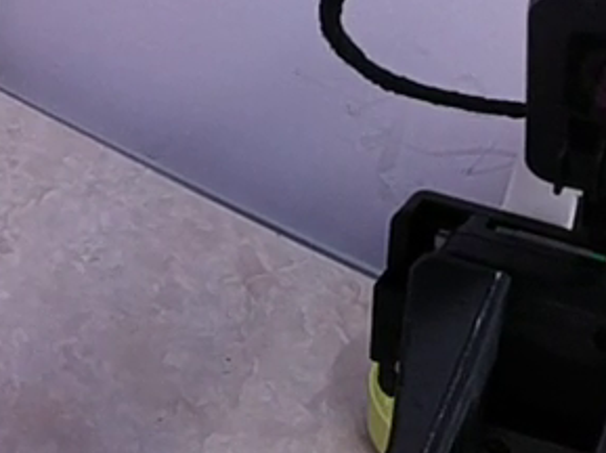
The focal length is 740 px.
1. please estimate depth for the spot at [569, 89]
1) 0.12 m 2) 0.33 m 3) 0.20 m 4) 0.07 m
1
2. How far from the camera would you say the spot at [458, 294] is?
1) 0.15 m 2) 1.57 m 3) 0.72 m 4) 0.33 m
1
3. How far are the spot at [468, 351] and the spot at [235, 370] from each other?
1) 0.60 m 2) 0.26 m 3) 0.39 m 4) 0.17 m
3
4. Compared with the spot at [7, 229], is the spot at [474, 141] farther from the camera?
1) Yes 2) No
1
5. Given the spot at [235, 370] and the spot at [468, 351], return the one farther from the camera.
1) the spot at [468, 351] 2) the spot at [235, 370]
2
